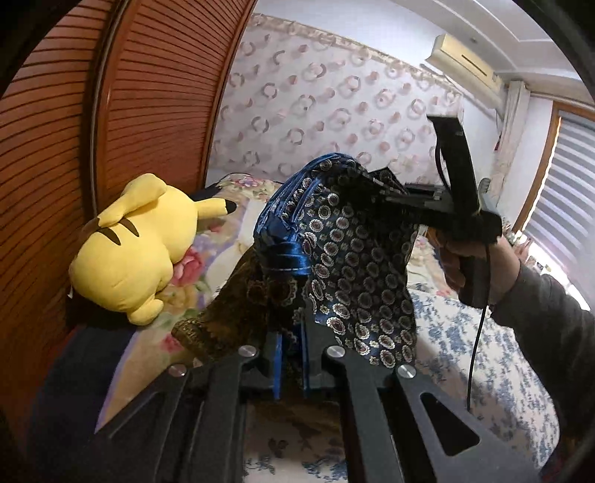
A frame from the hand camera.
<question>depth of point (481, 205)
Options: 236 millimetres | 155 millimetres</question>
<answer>155 millimetres</answer>
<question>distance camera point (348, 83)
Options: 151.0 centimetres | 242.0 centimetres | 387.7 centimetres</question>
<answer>151.0 centimetres</answer>
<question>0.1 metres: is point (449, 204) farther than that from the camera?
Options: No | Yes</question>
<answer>Yes</answer>
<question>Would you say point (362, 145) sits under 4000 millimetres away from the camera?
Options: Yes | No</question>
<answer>Yes</answer>
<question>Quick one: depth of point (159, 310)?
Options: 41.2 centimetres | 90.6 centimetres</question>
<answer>41.2 centimetres</answer>
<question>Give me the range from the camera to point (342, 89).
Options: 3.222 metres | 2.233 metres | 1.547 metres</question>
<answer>1.547 metres</answer>
